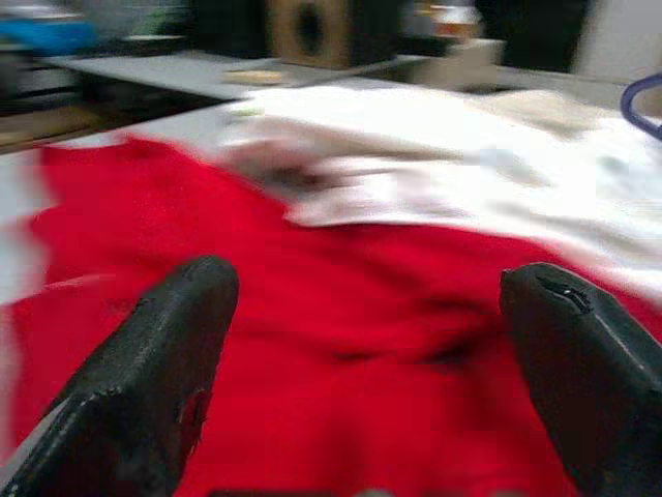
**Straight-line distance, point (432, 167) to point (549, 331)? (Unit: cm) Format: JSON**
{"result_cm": 20.0}

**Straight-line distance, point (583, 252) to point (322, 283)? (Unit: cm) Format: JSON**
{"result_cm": 13.0}

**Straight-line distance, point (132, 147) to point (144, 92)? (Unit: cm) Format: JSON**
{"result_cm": 47.1}

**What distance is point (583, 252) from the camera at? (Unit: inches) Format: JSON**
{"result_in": 8.0}

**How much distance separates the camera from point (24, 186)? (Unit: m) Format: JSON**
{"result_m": 0.388}

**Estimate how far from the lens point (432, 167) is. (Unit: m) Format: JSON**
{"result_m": 0.265}

